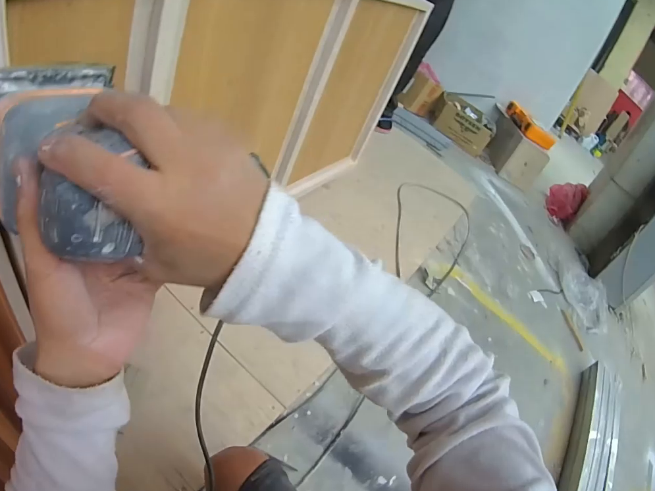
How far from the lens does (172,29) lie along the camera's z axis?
39.1cm

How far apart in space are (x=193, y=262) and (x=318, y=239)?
74 millimetres

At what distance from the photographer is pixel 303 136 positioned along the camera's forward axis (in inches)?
34.46

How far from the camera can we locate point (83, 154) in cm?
14.2

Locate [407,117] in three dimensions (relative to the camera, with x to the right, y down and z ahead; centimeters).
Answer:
(45.2, -69.8, 211.7)

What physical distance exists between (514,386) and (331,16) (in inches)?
48.27

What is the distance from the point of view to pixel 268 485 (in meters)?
0.447

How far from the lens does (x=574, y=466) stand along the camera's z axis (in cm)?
99.8

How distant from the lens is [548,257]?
191.9 centimetres

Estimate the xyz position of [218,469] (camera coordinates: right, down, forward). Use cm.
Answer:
(-12.9, 28.4, 44.3)

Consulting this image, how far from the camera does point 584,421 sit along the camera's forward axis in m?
1.160

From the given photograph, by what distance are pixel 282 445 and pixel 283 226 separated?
73.2cm

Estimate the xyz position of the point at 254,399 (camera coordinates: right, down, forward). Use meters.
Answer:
(-0.142, 0.313, 0.772)

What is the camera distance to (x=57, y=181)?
148 mm

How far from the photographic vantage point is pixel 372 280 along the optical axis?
0.840ft

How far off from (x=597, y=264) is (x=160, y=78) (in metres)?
2.325
